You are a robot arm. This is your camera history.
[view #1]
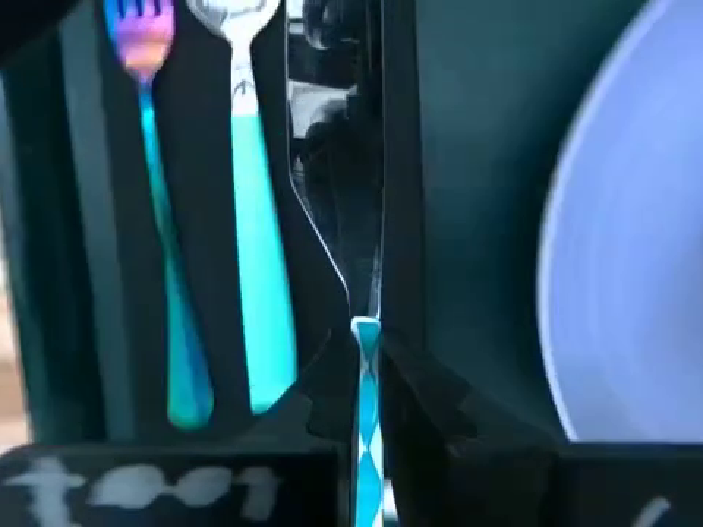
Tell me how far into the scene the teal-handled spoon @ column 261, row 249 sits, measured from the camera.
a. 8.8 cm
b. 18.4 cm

b

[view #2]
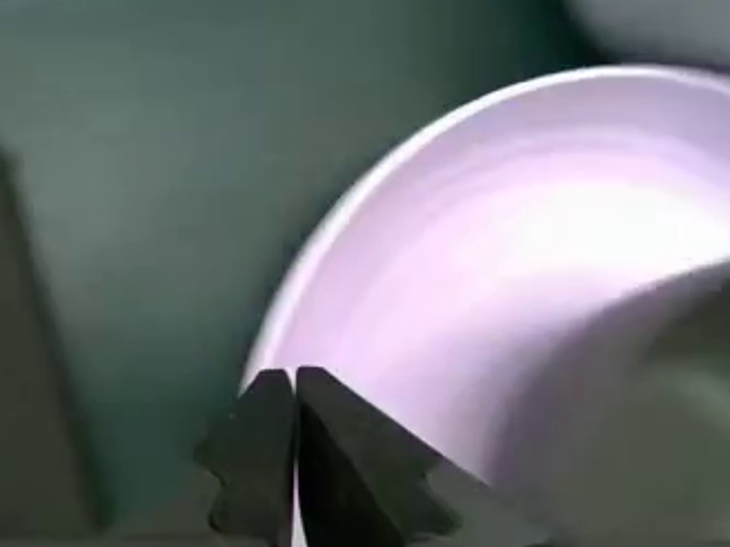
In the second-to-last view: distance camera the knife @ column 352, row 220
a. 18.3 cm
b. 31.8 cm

a

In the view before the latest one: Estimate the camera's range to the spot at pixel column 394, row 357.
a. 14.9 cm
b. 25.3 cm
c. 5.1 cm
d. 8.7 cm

d

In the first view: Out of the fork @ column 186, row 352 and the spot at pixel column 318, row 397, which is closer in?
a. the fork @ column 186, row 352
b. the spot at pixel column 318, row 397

b

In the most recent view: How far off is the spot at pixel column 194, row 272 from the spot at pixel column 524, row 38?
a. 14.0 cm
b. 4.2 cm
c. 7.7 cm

a

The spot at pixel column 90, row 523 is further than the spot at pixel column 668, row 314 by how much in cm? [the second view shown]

3.2 cm

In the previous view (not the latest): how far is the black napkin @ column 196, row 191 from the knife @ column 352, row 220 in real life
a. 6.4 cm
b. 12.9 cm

a

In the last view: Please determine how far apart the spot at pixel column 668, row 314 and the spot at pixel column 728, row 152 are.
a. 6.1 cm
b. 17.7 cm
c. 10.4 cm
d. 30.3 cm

c

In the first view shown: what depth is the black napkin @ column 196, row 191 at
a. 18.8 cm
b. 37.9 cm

a

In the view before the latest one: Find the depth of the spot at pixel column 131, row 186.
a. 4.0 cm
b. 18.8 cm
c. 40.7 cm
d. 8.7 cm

b

